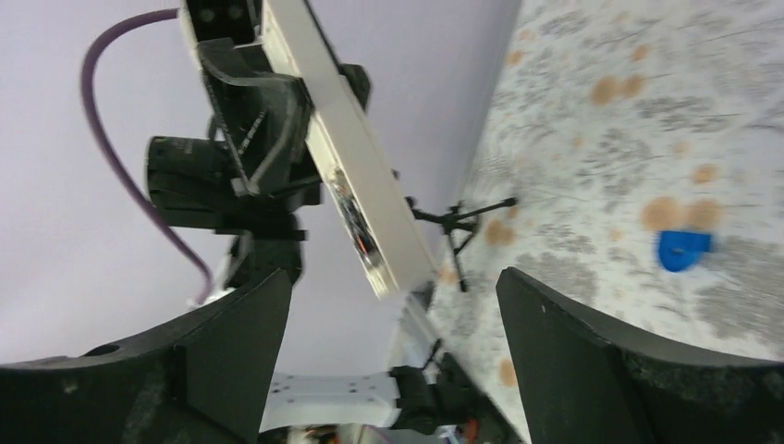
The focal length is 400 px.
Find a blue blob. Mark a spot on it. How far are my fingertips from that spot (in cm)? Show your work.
Where the fingertips would meet: at (393, 275), depth ≈ 14.9 cm
Blue blob: at (684, 245), depth ≈ 37.0 cm
Ahead = object depth − fingertip depth = 37.0 − 14.9 = 22.1 cm
Right of the fingertips ≈ 27.1 cm
Down from the fingertips ≈ 0.0 cm
Total distance = √(ahead² + right² + down²) = √(22.1² + 27.1² + 0.0²) = 35.0 cm
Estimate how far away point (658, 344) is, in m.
0.076
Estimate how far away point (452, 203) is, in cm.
84.0
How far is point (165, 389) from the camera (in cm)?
7.0
